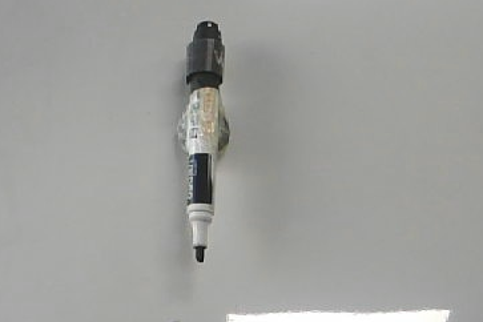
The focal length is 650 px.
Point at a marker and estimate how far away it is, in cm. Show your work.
Position in the image: (204, 128)
Edges: (204, 21), (204, 257)
Span in pixels = 257 − 21 = 236 px
Real span ≈ 13.0 cm
Depth = focal length × real span / span in pixels = 650 × 13.0 / 236 = 35.8 cm
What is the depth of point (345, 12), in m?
0.391
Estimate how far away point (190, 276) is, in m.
0.365
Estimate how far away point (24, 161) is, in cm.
38.2
